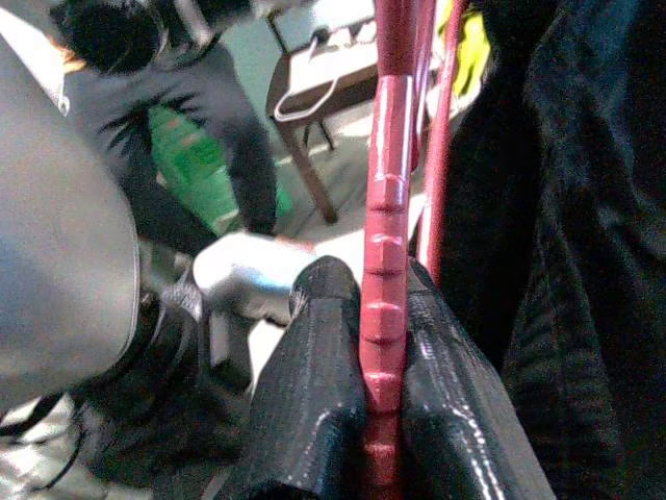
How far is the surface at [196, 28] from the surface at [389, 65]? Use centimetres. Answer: 24.5
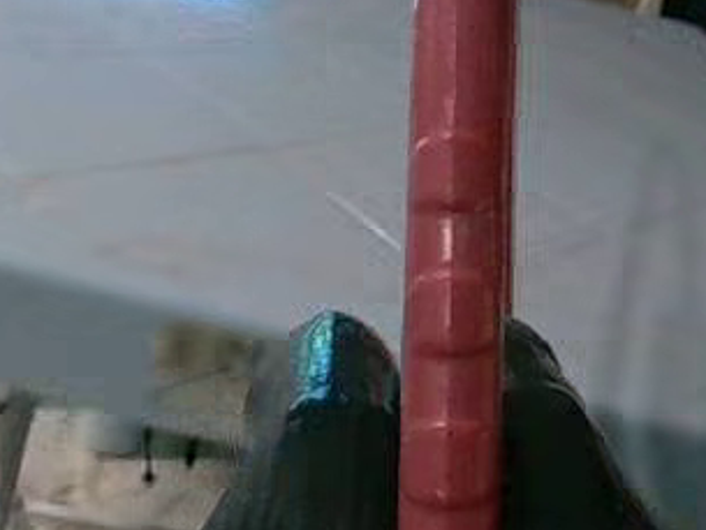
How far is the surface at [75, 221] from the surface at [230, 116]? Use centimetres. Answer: 12.6
